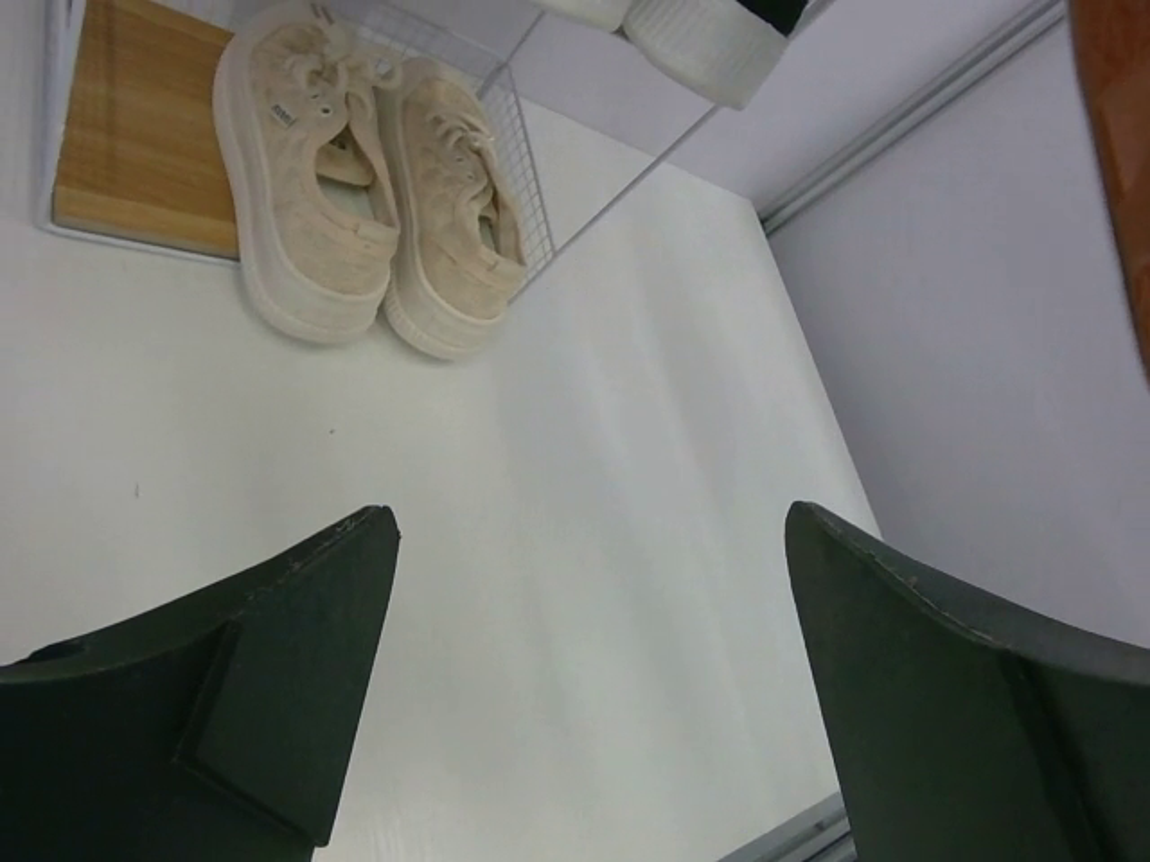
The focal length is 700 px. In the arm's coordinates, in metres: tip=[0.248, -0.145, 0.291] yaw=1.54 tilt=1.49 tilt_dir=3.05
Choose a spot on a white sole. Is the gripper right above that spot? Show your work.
White sole: pixel (309, 313)
Spot straight below the gripper: (230, 727)
Error right in the picture ≈ -0.029 m (as if seen from straight overhead; perspective puts the point's pixel right of the landing spot)
Error up in the picture ≈ 0.215 m
Picture right, in the arm's axes = (cos(yaw), sin(yaw)) = (cos(1.54), sin(1.54)) = (0.031, 1.000)
Picture up, in the arm's axes = (-sin(yaw), cos(yaw)) = (-1.000, 0.031)
Move = error right × picture right + error up × picture up = -0.029 × (0.031, 1.000) + 0.215 × (-1.000, 0.031) = (-0.216, -0.022) m
Target = tip + move = (0.248, -0.145) + (-0.216, -0.022) = (0.032, -0.167) m
Length of the move = √((-0.216)² + (-0.022)²) = 0.217 m
Lined up (within 0.02 m)? 0.217 ≥ 0.02, so no
